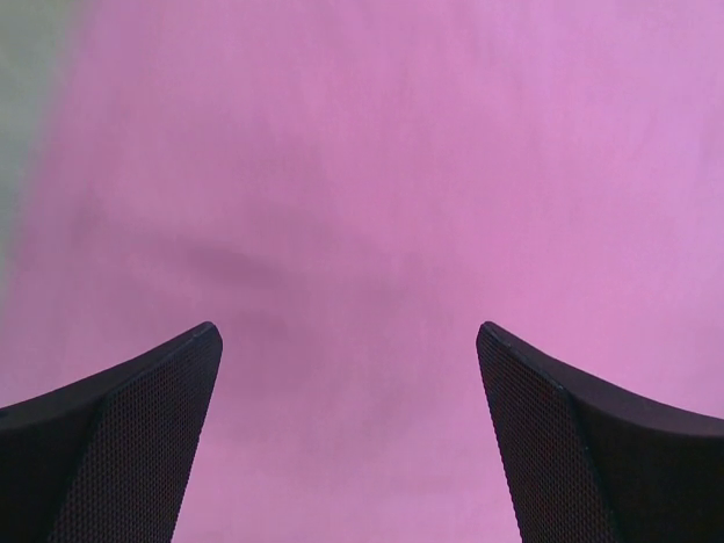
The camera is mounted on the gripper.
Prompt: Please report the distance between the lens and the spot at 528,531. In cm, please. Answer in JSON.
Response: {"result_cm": 10.4}

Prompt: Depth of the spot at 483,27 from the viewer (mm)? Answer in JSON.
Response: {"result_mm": 248}

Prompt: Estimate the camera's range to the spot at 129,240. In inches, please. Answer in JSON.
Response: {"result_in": 8.5}

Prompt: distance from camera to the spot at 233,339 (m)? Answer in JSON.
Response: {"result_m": 0.233}

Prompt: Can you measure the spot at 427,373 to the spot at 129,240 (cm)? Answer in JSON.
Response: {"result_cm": 17.2}

